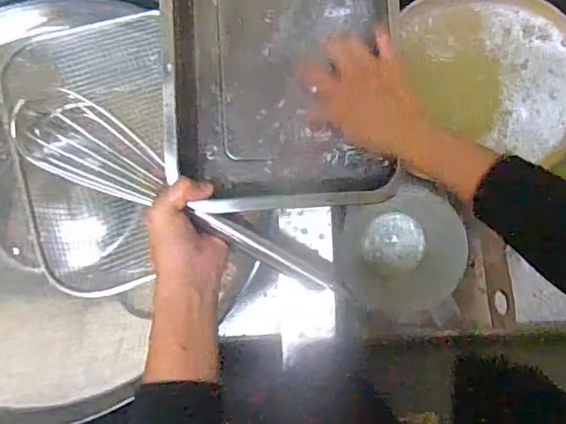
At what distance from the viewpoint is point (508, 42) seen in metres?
0.729

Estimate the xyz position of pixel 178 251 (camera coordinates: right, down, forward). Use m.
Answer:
(-0.076, 0.029, 0.456)

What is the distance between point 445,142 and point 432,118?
1.60 inches

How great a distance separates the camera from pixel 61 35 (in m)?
0.633

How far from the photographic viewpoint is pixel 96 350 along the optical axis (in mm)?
620

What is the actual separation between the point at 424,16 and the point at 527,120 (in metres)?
0.212

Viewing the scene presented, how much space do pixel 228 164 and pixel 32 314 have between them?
0.281 m

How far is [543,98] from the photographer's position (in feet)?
2.369

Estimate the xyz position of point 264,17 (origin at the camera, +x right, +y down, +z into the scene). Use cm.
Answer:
(-1.4, -19.0, 52.5)

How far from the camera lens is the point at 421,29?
74.3cm

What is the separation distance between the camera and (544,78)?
2.367ft

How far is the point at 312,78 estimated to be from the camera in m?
0.517

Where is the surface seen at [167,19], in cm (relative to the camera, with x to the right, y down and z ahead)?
(-9.2, -16.3, 46.8)

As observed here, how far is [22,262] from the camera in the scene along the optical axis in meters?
0.653

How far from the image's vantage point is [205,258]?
1.525ft
